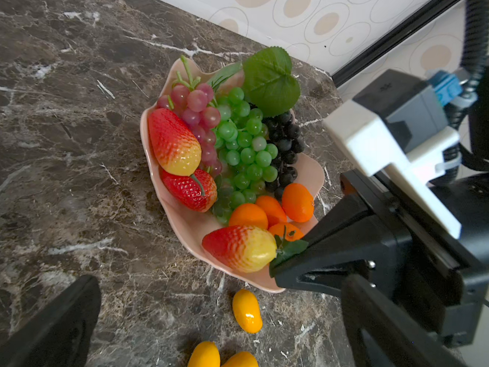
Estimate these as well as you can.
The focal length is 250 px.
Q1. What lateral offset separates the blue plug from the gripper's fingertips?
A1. right 0.116 m

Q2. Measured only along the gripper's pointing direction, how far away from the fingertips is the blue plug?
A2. 0.063 m

